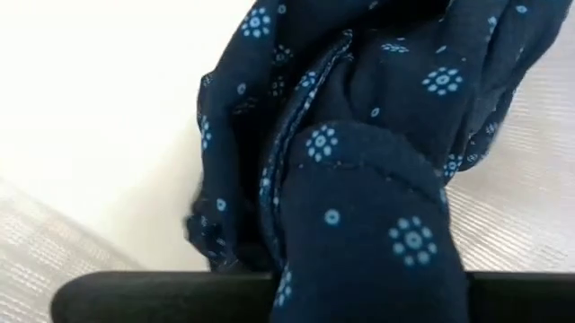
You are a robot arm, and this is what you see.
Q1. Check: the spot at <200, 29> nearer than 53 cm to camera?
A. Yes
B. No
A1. A

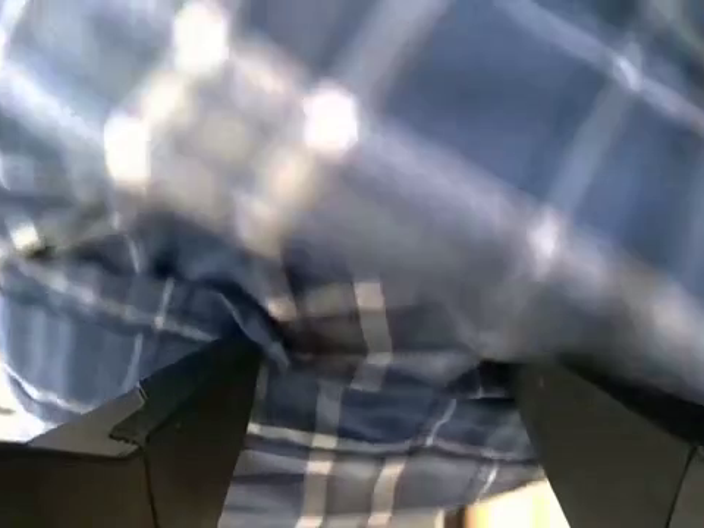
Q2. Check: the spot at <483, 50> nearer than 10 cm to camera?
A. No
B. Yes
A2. B

